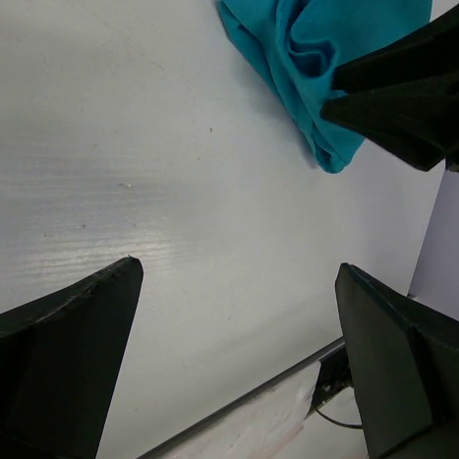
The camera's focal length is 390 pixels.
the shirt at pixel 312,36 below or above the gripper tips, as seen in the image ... above
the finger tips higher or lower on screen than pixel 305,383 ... higher
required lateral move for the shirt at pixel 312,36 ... right
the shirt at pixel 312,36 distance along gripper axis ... 0.211 m
